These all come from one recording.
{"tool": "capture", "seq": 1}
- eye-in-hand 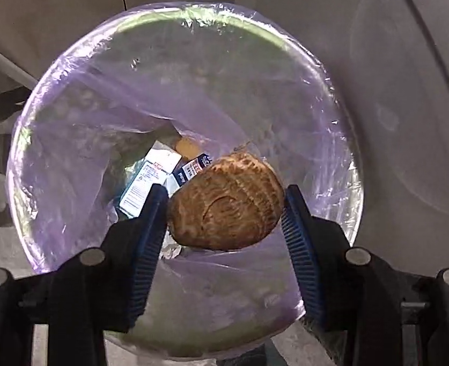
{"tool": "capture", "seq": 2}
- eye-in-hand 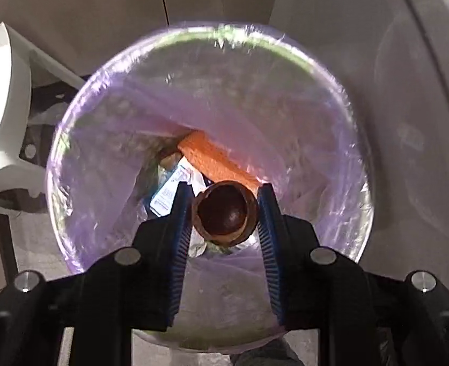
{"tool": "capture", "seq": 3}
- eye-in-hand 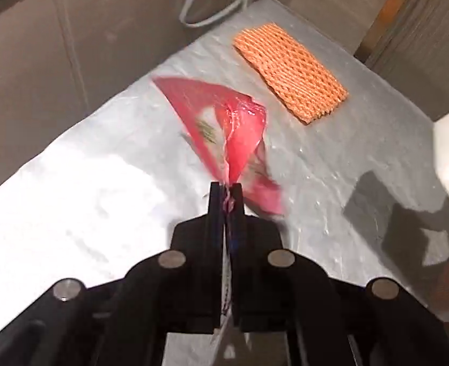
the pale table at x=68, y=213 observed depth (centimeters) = 26
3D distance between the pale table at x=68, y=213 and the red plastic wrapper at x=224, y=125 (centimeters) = 18
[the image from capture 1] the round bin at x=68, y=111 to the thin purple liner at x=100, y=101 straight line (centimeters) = 3
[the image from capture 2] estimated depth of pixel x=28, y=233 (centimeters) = 78
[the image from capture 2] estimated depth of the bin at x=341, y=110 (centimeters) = 26
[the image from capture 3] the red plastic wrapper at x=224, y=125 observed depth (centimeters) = 15
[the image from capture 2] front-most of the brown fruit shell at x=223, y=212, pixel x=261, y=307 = brown fruit shell at x=223, y=212
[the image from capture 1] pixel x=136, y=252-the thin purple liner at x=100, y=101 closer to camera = pixel x=136, y=252
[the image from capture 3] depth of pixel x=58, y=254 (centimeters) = 24
